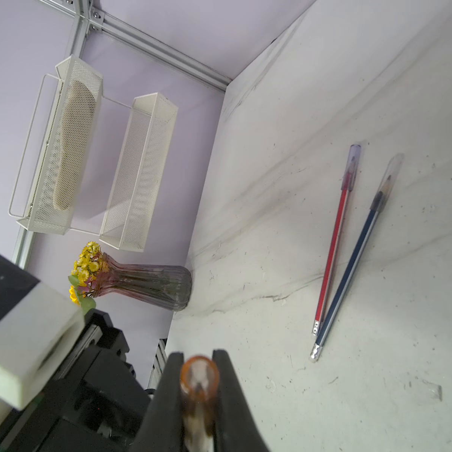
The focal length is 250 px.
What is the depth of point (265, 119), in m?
0.47
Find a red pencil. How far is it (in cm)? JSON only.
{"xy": [355, 153], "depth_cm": 27.4}
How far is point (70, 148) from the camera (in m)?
0.51
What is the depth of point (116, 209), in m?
0.63
